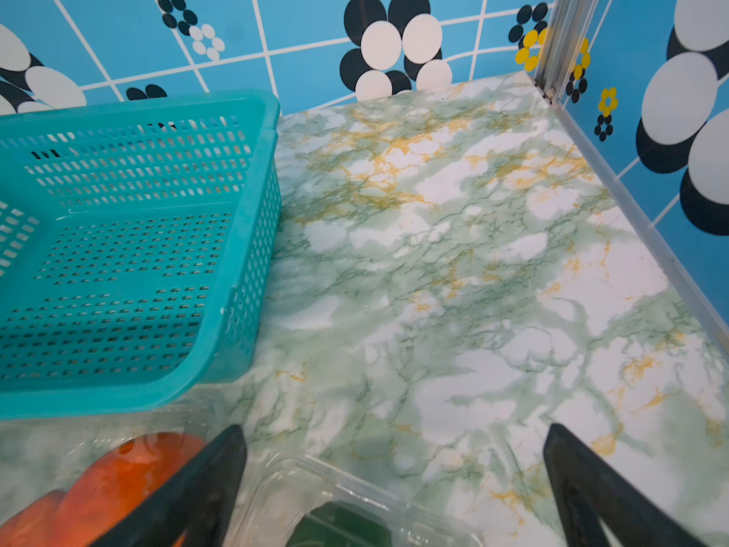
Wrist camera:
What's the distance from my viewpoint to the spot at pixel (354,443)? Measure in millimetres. 235
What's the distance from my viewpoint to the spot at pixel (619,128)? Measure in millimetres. 369
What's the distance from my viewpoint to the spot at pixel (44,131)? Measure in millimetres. 333
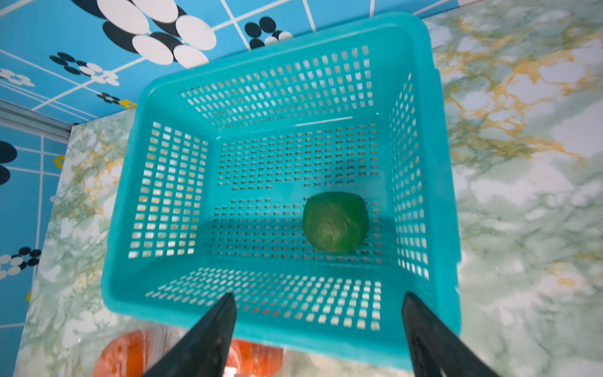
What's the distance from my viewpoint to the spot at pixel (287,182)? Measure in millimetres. 307
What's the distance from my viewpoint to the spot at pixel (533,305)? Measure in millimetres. 204
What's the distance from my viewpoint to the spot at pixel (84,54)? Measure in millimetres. 366
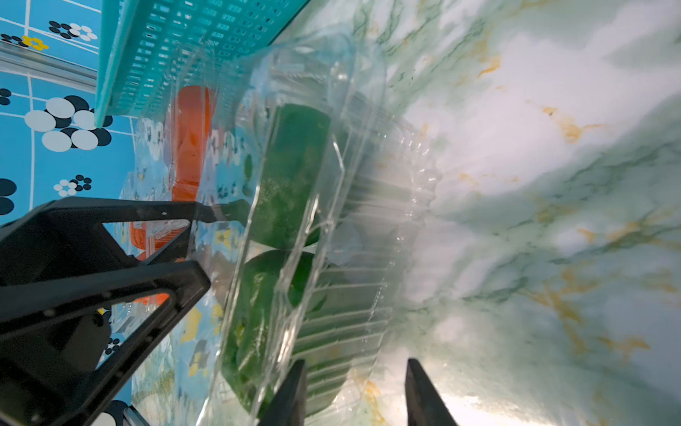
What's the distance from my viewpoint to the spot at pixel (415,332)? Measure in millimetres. 140
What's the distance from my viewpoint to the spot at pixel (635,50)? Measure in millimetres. 92
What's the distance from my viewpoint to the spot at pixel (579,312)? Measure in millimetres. 97
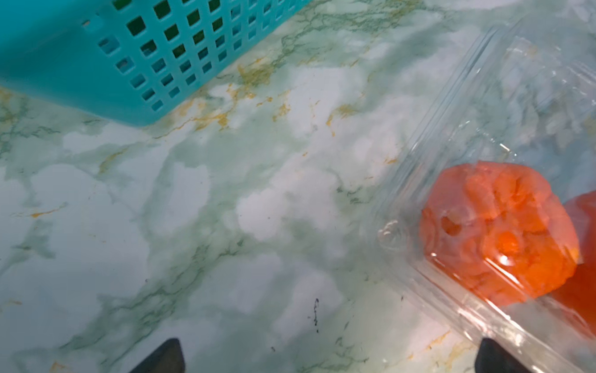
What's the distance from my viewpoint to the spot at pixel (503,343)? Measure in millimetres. 152
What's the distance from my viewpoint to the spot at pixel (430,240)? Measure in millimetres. 140
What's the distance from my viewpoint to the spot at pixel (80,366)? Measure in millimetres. 149
